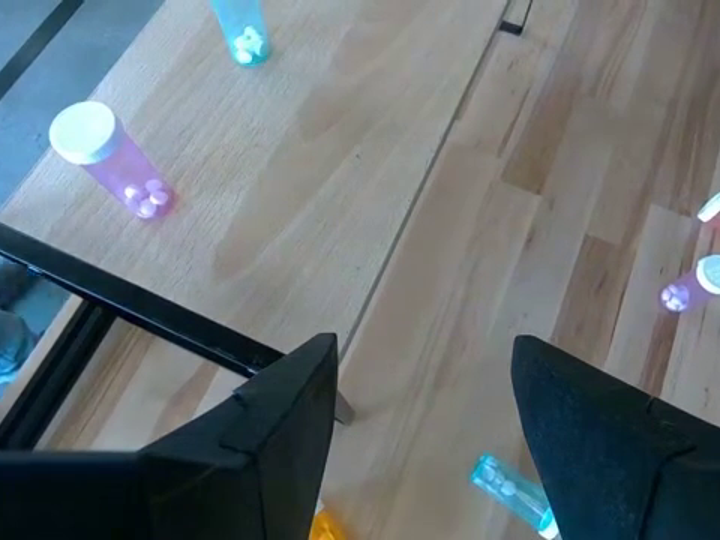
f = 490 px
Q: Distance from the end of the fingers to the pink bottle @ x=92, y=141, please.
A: 0.166 metres
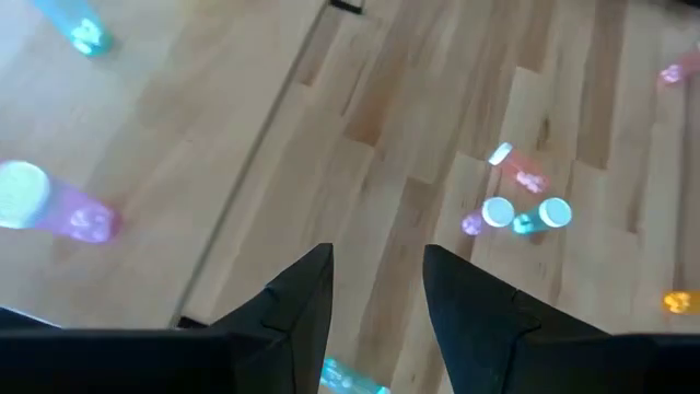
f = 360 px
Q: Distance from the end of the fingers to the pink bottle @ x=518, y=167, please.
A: 0.346 metres
